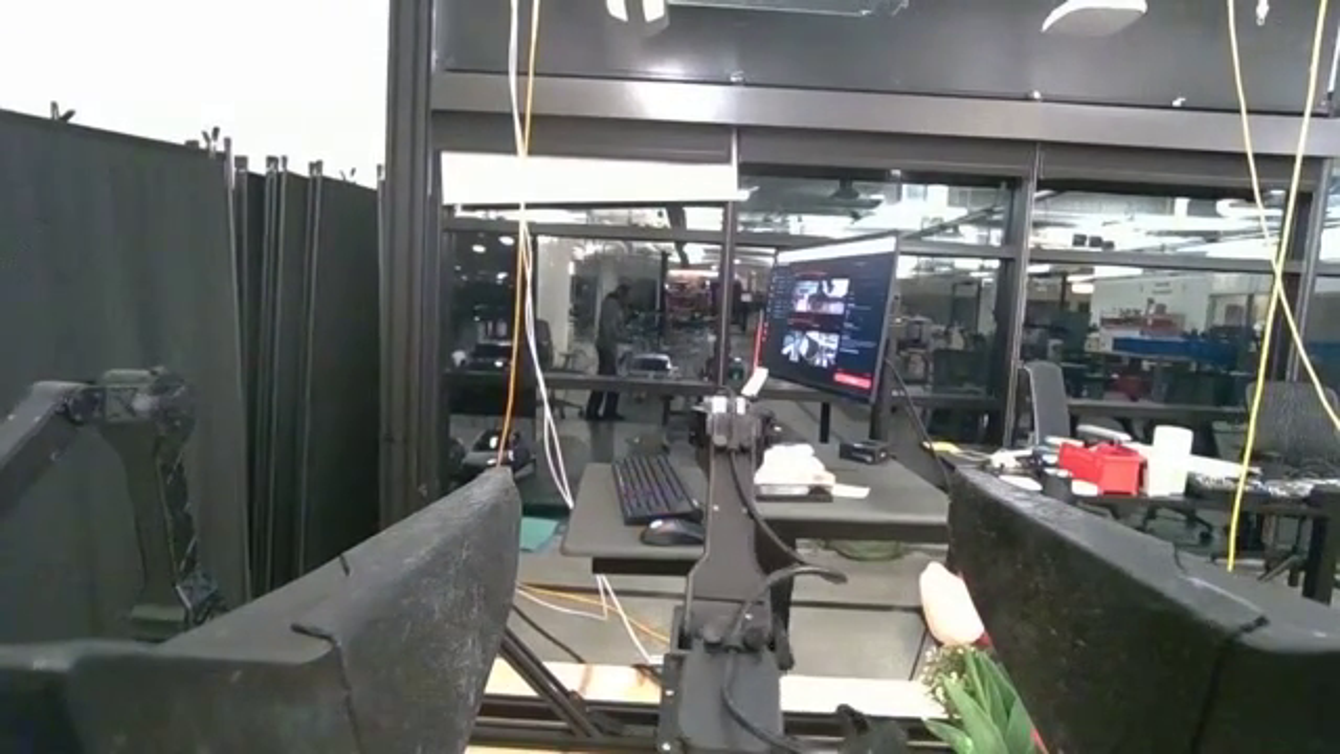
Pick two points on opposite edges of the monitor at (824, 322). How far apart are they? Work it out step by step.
Actual size ≈ 30.2 cm
Endpoints: (815, 387), (836, 244)
Size in the image = √((836 - 815)² + (387 - 244)²) = 145 px
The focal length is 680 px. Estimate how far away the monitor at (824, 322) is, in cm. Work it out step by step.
Distance = focal length × actual size / size in the image = 680 × 30.2 / 145 = 141.6 cm
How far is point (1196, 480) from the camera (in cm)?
229.8
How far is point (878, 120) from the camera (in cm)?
333.7
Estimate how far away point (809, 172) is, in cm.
349.3
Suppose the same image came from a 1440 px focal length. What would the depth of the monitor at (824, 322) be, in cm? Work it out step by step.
Distance = focal length × actual size / size in the image = 1440 × 30.2 / 145 = 299.9 cm
